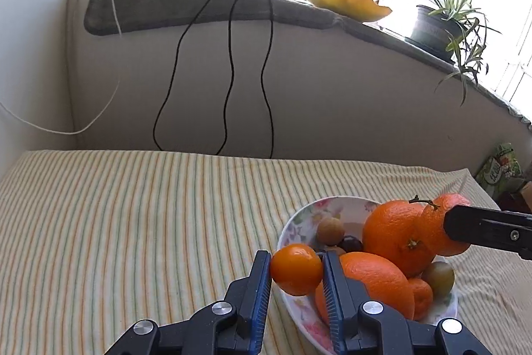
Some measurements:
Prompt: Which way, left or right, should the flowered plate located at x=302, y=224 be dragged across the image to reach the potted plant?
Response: right

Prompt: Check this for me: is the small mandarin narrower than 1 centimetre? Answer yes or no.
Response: no

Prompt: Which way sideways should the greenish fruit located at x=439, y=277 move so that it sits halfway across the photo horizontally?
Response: left

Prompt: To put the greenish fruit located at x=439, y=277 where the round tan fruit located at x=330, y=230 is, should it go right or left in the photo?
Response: left

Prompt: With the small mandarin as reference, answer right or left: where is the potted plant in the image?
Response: right

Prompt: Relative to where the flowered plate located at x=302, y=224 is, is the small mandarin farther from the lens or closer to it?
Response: closer

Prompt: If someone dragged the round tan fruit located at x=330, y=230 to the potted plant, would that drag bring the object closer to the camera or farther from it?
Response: farther

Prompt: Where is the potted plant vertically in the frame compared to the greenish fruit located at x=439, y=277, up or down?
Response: up

